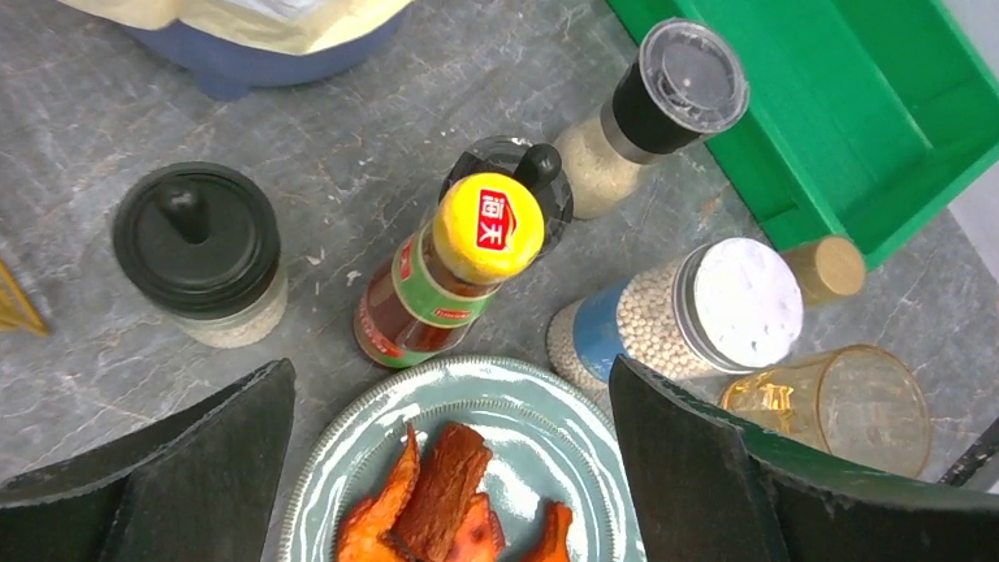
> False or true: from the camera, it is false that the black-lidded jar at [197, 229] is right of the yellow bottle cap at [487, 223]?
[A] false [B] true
B
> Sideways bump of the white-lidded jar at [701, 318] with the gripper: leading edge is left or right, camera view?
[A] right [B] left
A
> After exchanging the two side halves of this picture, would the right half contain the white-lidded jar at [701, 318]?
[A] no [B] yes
A
